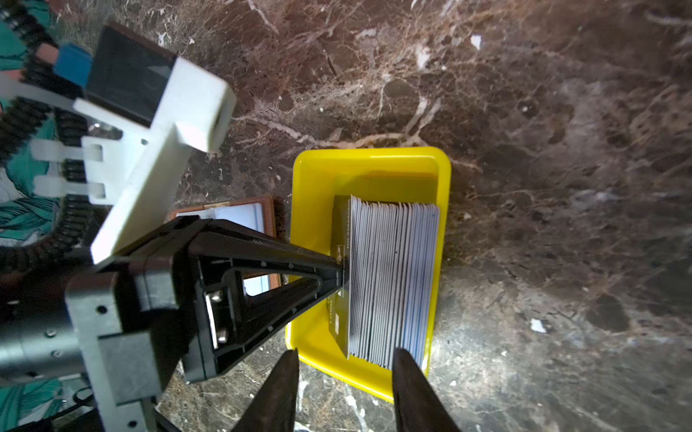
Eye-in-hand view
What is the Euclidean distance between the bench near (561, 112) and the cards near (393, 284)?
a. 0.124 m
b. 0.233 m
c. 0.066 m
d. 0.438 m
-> a
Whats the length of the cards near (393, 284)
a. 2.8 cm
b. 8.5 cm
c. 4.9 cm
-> b
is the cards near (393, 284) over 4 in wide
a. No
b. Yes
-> a
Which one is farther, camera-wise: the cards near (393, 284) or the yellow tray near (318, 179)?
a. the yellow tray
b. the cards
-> a
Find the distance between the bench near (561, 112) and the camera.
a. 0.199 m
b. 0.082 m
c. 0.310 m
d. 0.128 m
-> d
